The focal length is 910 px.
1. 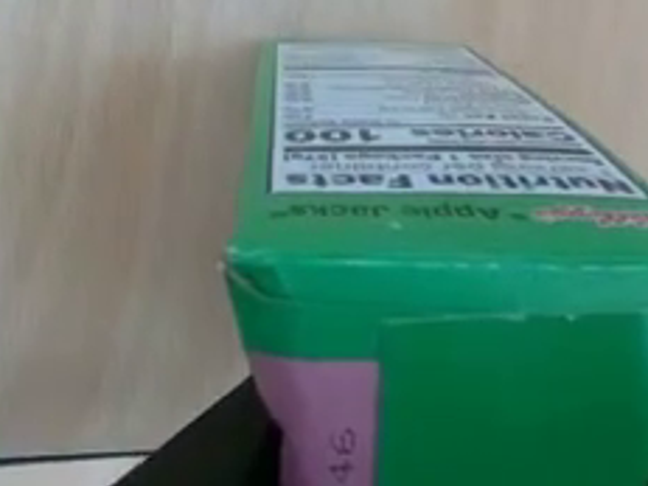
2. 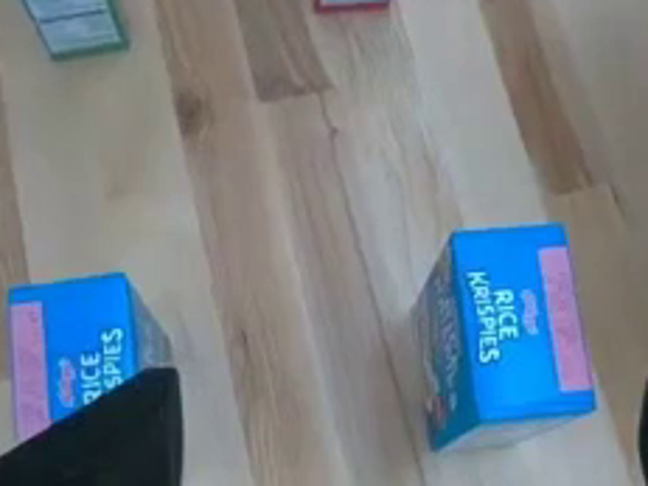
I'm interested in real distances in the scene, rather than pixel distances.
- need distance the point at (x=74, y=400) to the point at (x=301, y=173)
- about 199 millimetres
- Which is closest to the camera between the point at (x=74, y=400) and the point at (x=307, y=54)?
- the point at (x=74, y=400)
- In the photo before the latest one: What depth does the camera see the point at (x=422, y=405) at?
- about 70 millimetres
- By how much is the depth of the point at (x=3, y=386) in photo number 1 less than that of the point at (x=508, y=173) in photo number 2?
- 299 millimetres
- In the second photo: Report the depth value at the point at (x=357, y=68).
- about 496 millimetres
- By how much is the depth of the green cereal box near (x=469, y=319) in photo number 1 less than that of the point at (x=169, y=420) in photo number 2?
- 30 millimetres
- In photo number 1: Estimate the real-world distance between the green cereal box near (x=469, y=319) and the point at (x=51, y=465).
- about 144 millimetres
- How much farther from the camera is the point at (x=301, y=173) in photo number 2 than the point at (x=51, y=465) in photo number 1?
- 288 millimetres
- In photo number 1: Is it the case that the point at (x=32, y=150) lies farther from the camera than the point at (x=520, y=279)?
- yes
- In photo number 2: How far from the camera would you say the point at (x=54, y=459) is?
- about 79 millimetres
